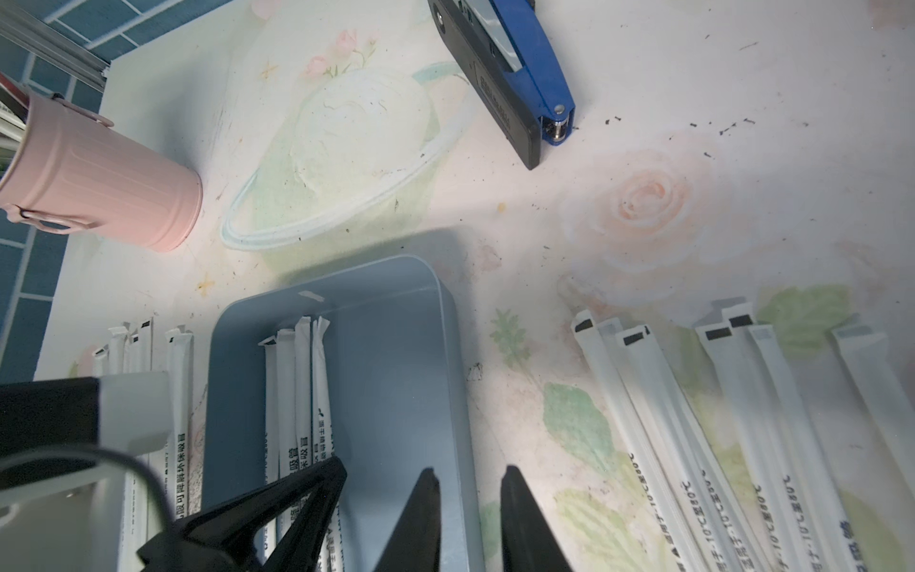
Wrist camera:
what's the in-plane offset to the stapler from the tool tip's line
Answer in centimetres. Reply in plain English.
Just 1.9 cm to the right and 14.1 cm up.
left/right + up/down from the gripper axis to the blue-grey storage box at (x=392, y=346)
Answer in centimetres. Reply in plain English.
Aligning the claw with the blue-grey storage box at (x=392, y=346) in the tool frame takes 5.1 cm to the left and 4.7 cm down.
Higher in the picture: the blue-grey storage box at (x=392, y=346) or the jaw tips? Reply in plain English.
In the picture, the blue-grey storage box at (x=392, y=346) appears higher than the jaw tips.
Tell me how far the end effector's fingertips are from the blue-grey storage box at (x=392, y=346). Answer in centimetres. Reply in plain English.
Distance is 14.7 cm.
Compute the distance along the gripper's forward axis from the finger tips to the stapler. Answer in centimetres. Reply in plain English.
Looks like 21.4 cm.
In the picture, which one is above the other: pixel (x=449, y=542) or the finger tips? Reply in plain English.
The finger tips appear above pixel (x=449, y=542) in the picture.
